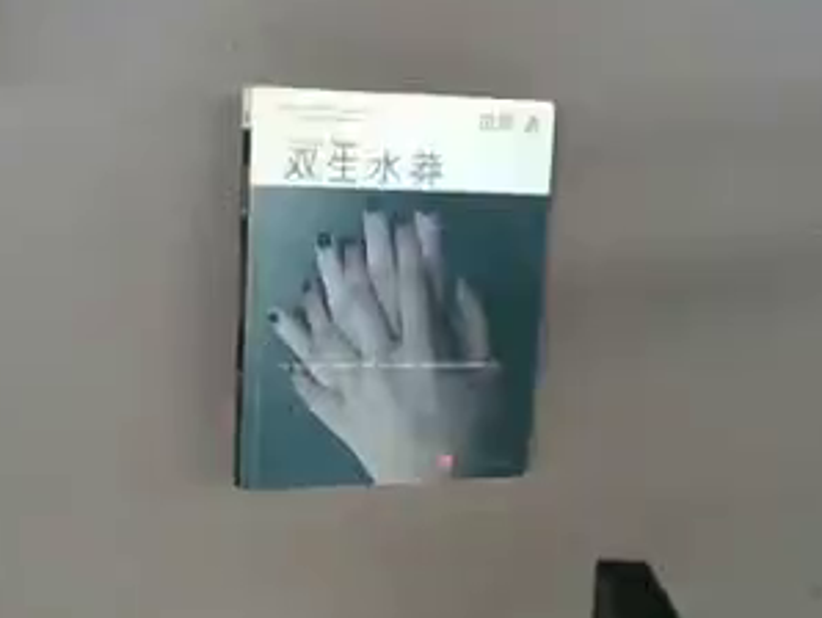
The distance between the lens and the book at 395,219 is 56.7cm.
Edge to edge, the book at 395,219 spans 16.3cm.
